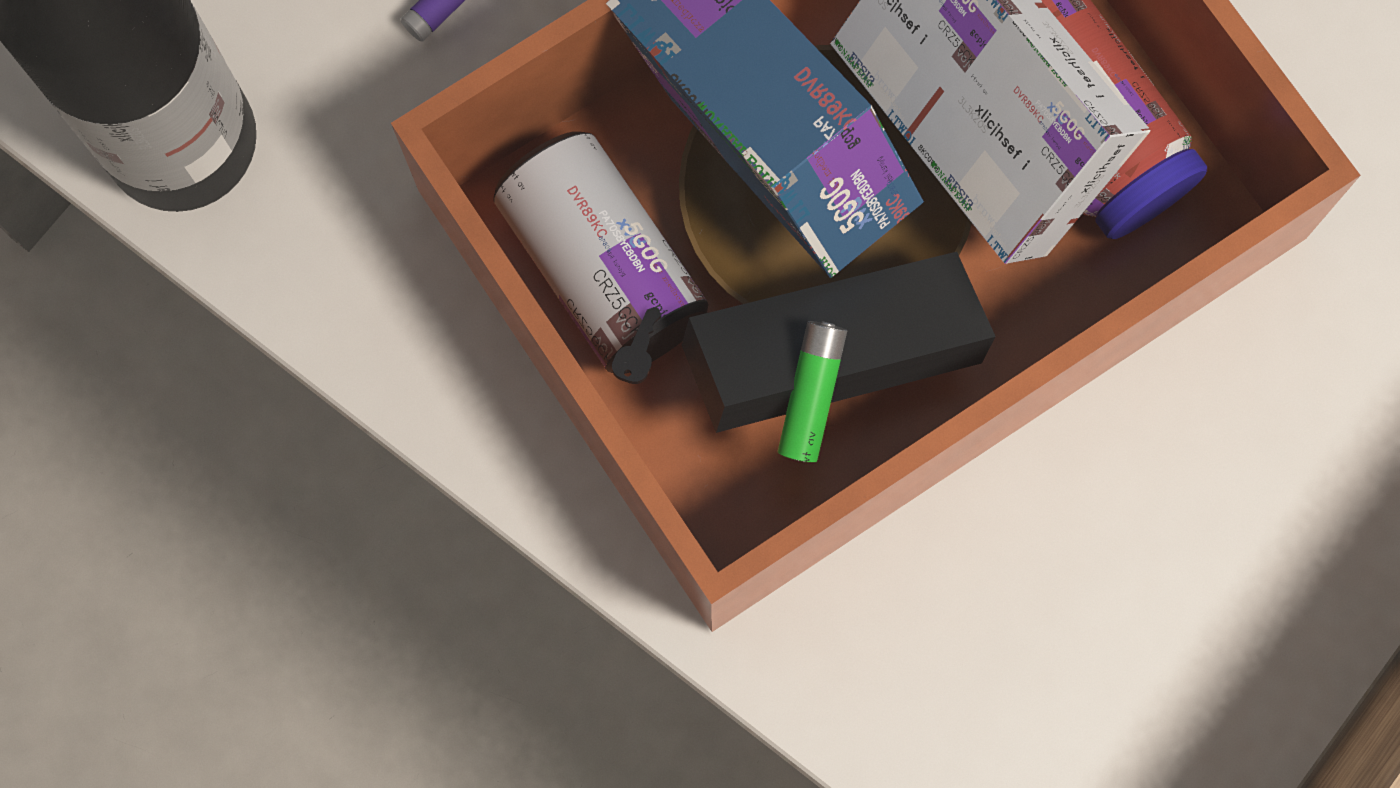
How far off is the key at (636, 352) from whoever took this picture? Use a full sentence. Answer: From the lens, the key at (636, 352) is about 1.29 m away.
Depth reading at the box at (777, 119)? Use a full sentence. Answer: From the viewpoint of this photo, the box at (777, 119) is 1.21 m away.
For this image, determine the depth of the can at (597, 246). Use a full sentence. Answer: The depth of the can at (597, 246) is 1.31 m.
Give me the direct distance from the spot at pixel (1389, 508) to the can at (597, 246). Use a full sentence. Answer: The actual distance between the spot at pixel (1389, 508) and the can at (597, 246) is close to 0.46 m.
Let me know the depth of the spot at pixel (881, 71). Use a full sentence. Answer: Relative to the camera, the spot at pixel (881, 71) sits at a depth of 1.32 m.
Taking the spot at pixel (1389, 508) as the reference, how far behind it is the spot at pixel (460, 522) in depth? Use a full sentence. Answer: The depth of the spot at pixel (460, 522) exceeds that of the spot at pixel (1389, 508) by 0.71 m.
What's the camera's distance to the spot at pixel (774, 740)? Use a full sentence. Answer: Relative to the camera, the spot at pixel (774, 740) sits at a depth of 1.32 m.
